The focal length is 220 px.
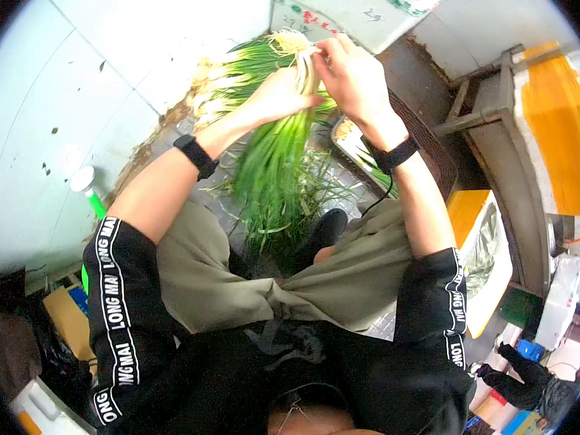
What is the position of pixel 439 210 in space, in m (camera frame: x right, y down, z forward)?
(0.206, -0.009, 0.255)

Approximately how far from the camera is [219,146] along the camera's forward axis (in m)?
0.249

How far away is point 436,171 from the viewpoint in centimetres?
87.9

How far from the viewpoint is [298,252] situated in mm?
791

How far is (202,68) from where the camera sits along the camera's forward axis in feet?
1.977

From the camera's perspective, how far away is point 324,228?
31.82 inches

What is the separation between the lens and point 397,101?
30.74 inches

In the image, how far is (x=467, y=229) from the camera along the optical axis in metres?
0.698

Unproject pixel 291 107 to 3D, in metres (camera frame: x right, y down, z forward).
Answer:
(0.002, -0.154, 0.282)

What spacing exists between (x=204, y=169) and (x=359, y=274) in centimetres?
31.4

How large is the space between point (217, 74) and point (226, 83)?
0.051 m

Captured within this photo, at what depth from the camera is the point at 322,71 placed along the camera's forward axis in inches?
9.75

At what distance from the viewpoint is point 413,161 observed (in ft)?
0.817

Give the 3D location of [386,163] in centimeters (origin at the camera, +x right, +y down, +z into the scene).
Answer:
(12.7, -7.1, 26.7)
